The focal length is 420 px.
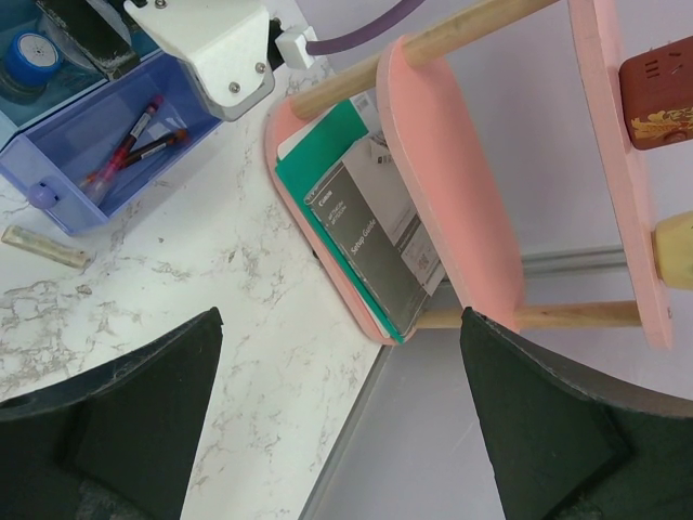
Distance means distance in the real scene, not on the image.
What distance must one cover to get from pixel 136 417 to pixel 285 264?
0.438 m

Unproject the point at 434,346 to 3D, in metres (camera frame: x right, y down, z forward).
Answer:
(0.149, 0.141, 0.700)

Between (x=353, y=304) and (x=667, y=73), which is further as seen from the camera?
(x=353, y=304)

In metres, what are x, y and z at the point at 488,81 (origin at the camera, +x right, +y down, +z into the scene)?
(0.195, -0.241, 0.567)

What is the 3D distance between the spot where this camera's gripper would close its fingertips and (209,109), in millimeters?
156

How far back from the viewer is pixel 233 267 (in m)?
0.467

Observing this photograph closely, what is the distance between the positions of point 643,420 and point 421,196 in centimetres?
36.7

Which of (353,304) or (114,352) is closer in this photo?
(114,352)

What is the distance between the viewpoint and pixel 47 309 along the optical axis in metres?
0.332

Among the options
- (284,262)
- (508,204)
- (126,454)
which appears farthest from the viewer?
(508,204)

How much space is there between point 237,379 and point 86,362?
15.2 cm

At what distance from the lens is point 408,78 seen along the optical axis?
415 mm

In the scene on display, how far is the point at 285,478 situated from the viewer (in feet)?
1.601

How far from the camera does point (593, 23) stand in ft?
0.921

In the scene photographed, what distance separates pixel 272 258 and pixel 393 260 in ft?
0.622

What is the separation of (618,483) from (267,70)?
0.777ft

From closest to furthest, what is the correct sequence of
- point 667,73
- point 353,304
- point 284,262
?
point 667,73 < point 284,262 < point 353,304

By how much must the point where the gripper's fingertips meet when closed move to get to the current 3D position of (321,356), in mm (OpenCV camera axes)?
(-29, 105, 405)

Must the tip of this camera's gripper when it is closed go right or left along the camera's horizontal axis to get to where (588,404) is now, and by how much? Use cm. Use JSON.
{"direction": "right", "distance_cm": 4.3}

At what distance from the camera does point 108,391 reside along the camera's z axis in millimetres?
79

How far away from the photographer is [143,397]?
0.301 feet

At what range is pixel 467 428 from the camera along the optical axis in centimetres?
55.9

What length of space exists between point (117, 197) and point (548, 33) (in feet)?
1.672

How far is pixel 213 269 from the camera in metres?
0.448

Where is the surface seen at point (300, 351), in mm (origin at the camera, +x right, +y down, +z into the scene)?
(-55, 113, 528)

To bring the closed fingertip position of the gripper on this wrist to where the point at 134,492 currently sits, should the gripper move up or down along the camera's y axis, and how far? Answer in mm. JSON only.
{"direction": "down", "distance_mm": 28}

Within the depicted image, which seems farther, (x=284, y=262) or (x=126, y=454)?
(x=284, y=262)
